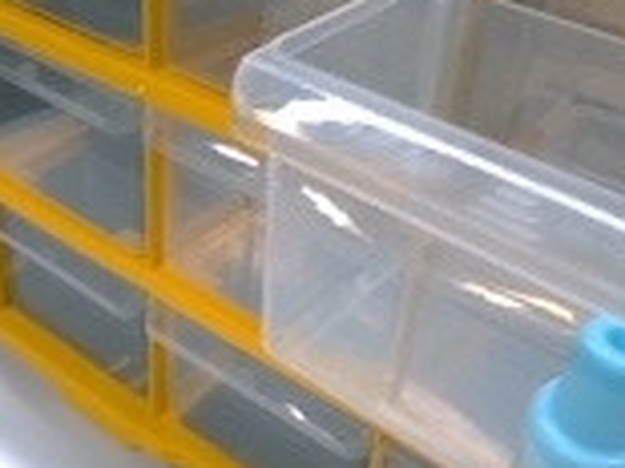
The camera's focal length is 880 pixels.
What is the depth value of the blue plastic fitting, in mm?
169 millimetres.
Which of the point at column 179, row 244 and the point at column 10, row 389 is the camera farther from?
The point at column 10, row 389.
